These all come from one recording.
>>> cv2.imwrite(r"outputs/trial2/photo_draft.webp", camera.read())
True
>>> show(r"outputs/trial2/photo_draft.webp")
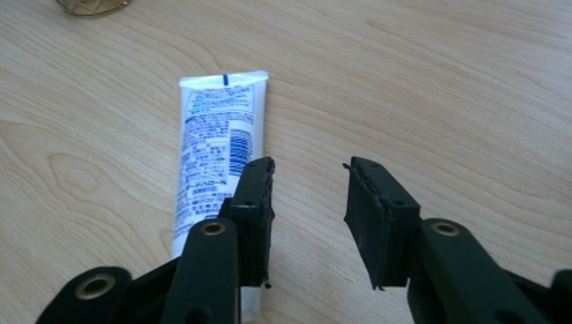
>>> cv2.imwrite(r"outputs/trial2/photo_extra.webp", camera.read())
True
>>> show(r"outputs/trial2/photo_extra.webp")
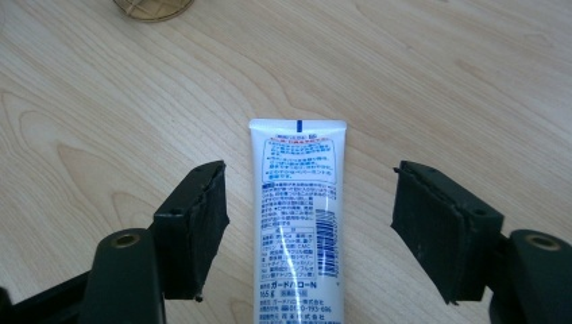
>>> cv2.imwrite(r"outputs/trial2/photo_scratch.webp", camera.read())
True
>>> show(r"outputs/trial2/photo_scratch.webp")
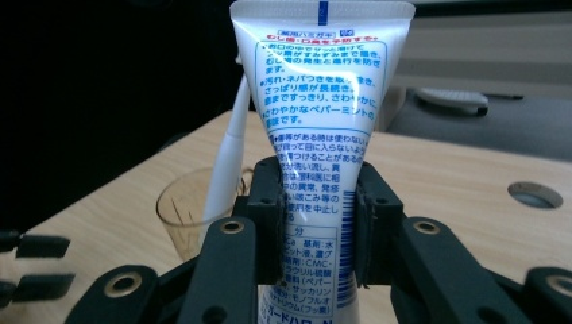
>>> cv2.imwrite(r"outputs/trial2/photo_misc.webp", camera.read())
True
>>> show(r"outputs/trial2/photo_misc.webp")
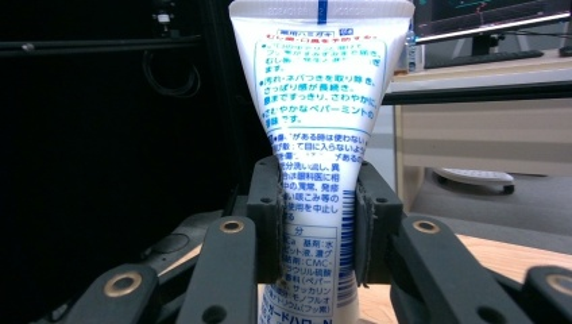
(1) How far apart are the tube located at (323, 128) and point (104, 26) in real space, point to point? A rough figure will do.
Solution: ~53 inches
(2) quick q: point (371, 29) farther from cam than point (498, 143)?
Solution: no
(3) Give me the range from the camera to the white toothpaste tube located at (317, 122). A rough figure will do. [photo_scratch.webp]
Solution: ~3 inches
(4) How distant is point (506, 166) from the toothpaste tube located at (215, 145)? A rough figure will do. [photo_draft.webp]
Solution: ~7 inches
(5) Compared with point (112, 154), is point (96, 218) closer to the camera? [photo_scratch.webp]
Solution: yes
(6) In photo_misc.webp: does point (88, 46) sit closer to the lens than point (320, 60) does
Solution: no
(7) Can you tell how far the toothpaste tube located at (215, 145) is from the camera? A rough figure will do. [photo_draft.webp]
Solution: ~6 inches
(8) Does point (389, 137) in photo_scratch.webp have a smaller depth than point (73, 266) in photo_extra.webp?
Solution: no
